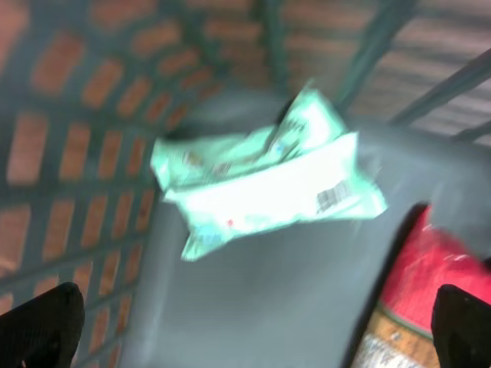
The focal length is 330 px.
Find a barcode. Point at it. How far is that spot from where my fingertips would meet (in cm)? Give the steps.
Where the fingertips would meet: pixel (249, 302), depth ≈ 9.5 cm
Barcode: pixel (331, 195), depth ≈ 18.3 cm
Forward = object depth − fingertip depth = 18.3 − 9.5 = 8.8 cm
Right of the fingertips ≈ 4.4 cm
Down from the fingertips ≈ -2.8 cm
Distance = √(forward² + right² + down²) = √(8.8² + 4.4² + (-2.8)²) = 10.2 cm
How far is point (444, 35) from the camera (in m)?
0.095
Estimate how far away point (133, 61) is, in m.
0.137
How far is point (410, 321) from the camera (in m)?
0.072
